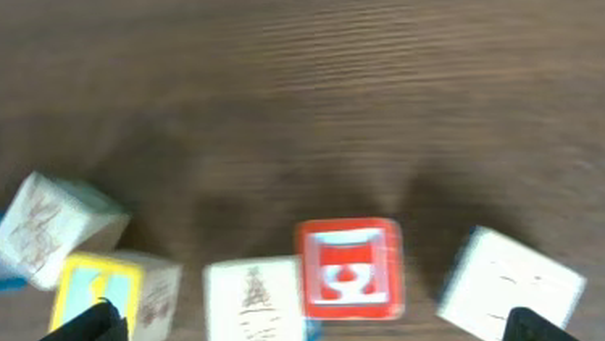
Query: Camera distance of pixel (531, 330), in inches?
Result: I'd say 3.3 inches.
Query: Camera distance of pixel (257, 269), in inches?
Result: I'd say 6.6 inches.
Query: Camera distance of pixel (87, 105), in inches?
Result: I'd say 8.8 inches.
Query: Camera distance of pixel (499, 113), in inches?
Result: I'd say 7.5 inches.
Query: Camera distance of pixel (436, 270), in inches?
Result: I'd say 7.4 inches.
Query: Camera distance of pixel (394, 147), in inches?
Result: I'd say 7.7 inches.
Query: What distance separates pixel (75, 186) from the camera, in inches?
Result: It's roughly 8.2 inches from the lens.
